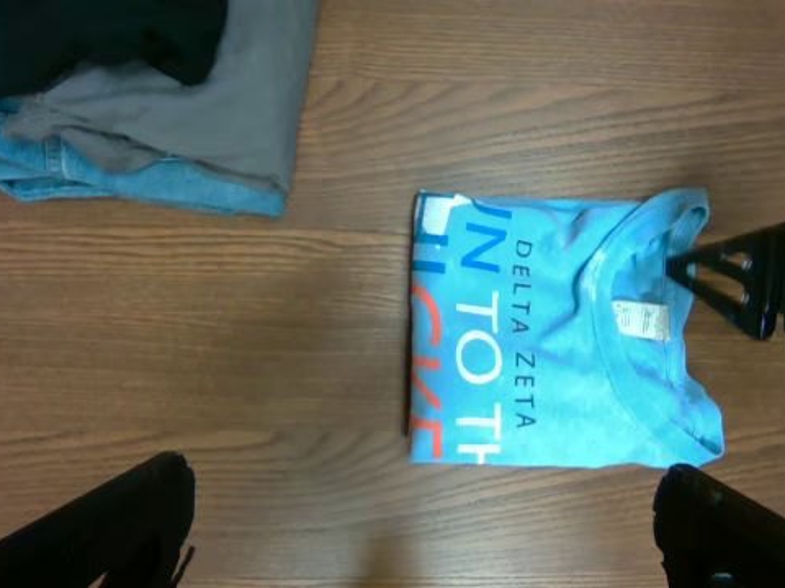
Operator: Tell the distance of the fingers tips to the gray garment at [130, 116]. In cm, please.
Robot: About 35.1cm.
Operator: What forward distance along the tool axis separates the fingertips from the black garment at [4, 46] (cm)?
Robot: About 26.4cm.
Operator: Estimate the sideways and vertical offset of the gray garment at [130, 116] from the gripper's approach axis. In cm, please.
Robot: Left by 19.6cm, then up by 2.5cm.
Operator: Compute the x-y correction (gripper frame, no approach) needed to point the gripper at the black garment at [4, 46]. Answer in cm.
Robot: Left by 24.5cm, then up by 6.8cm.
